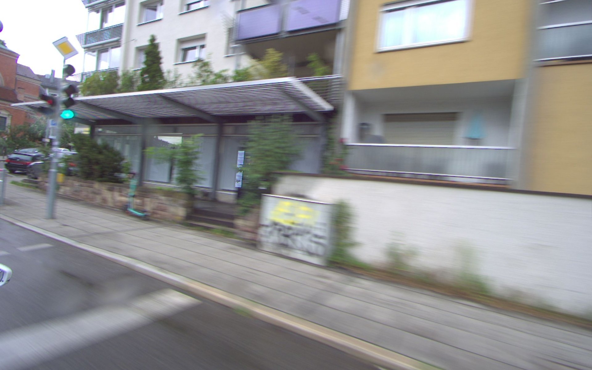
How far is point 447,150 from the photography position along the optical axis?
322 inches

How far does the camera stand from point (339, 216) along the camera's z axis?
5970 mm

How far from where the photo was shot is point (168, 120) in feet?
43.4

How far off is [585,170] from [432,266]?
464 centimetres

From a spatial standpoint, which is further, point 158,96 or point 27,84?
point 27,84

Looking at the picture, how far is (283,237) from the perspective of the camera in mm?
6038

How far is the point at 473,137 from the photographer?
871 cm

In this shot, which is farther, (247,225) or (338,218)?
(247,225)

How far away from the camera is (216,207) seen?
30.7 feet

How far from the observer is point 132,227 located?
24.1 ft

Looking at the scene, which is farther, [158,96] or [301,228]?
[158,96]

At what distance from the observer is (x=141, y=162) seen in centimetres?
1372

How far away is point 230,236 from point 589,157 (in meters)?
8.29

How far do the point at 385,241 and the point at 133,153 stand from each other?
13449 millimetres

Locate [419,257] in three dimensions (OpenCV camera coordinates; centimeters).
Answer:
(216, 109, 536)

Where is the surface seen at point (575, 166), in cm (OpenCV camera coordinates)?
(625, -58, 683)

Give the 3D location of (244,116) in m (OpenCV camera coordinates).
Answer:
(-1.95, -2.70, 11.10)

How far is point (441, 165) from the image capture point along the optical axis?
8259 mm

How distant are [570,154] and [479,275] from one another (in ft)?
14.4

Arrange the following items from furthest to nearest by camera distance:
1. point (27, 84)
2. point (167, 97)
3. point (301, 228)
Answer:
point (27, 84)
point (167, 97)
point (301, 228)

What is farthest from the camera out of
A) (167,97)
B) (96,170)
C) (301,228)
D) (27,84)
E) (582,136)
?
(27,84)

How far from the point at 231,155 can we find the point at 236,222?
180 inches

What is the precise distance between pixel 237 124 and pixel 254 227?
5.53 m
